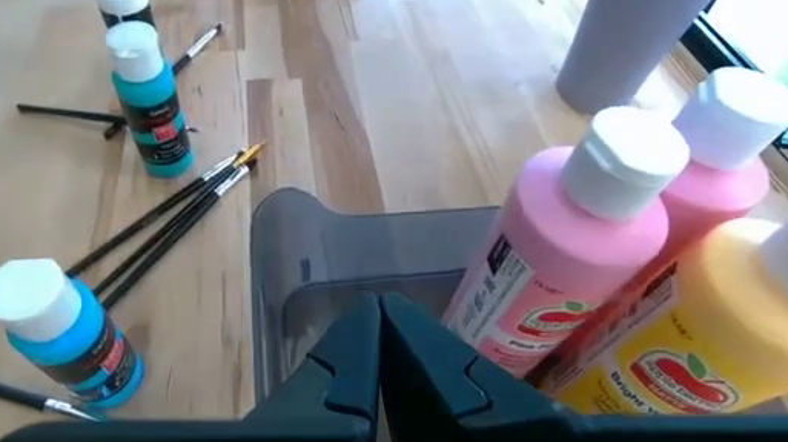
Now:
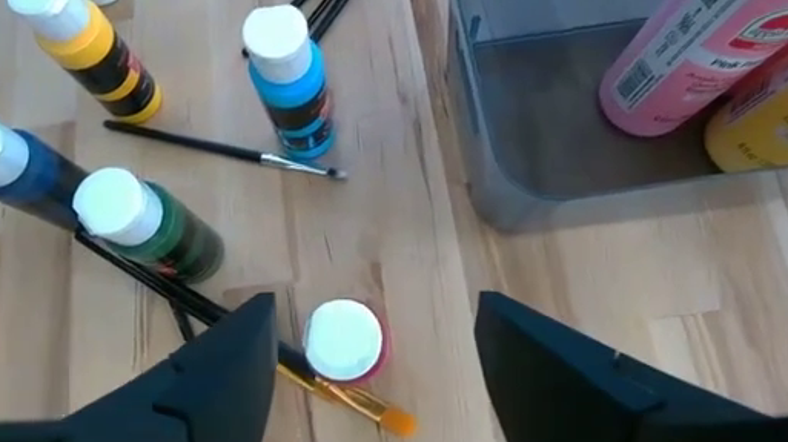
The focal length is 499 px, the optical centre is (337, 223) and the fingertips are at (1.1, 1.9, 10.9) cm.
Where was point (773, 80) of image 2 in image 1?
[580, 357]
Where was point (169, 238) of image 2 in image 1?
out of view
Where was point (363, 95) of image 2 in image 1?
[184, 332]
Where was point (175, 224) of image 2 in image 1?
out of view
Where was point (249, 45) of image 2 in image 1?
out of view
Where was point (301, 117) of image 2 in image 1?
[76, 372]
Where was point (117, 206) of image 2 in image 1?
out of view
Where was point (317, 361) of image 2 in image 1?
out of view
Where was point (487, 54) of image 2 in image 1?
[319, 298]
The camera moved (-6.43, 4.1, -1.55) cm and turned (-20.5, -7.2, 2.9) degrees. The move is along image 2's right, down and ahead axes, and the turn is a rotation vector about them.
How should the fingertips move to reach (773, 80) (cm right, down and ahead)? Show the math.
Match in image 1: (580, 357)
Lens distortion: small
With the camera's turn undone = (580, 357) rotated by (20.5, 7.2, -2.9) degrees = (658, 163)
Shift in x = 658 − 773 = -115 px
Pixels from centre = 658 − 337 = 321 px
Depth = (focal length × move right − pixels from centre × move ahead) / shift = (499 × (-6.43) − 321 × (-1.55)) / (-115) = (-3208.57 − (-497.55)) / (-115) = -2711.02 / (-115) = 23.6 cm
Right of the camera ≈ 20.9 cm
Down from the camera ≈ -6.9 cm
From the fingertips = (right, down, depth) − fingertips = (20.9, -6.9, 23.6) − (1.1, 1.9, 10.9) = (19.8, -8.8, 12.7) cm
Between the fingers? no
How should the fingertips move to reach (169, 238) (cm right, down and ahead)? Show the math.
Match in image 1: out of view, so can't triangulate
Depth ≈ 21.7 cm
Right of the camera = (x − centre x) × depth / focal length = (169 − 337) × 21.7 / 499 = -7.3 cm
Down from the camera = (y − centre y) × depth / focal length = (238 − 223) × 21.7 / 499 = 0.7 cm
From the fingertips = (right, down, depth) − fingertips = (-7.3, 0.7, 21.7) − (1.1, 1.9, 10.9) = (-8.4, -1.2, 10.8) cm
Between the fingers? no
